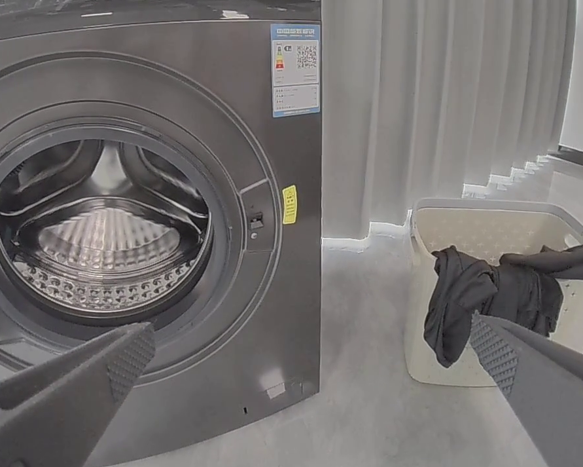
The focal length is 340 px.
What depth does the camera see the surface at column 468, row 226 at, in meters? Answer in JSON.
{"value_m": 0.754}
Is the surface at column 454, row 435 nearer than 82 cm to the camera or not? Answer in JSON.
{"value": true}
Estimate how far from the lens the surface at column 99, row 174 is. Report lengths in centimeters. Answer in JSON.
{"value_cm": 59.2}
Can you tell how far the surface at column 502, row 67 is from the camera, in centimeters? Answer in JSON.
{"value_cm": 121.7}
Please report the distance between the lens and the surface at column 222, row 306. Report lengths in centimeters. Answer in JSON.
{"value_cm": 49.4}
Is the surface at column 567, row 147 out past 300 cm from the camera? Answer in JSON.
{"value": false}
